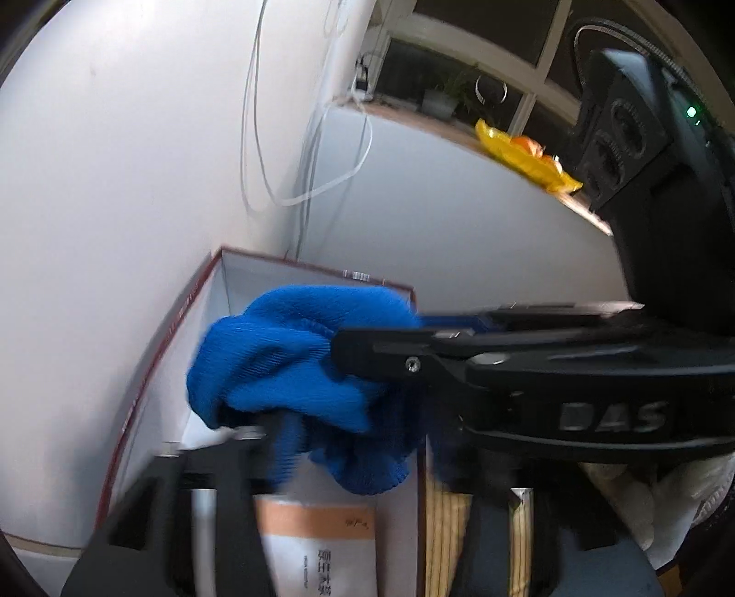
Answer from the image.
How far do you reckon the potted plant at <443, 98> is from point <310, 126>? (in cm)

73.0

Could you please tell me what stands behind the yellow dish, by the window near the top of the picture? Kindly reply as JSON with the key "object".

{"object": "potted plant"}

Range to point <320, 80>? (in cm)

35.7

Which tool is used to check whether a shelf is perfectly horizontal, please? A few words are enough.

A spirit level

Depth-wise, the point at <363, 82> or the yellow fruit dish at <528, 158>: which comes first?

yellow fruit dish

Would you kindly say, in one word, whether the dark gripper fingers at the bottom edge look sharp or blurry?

Blurry

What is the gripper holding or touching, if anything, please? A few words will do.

A crumpled blue cloth

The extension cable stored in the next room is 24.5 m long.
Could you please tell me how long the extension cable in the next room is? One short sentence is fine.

The extension cable is 24.5 m long.

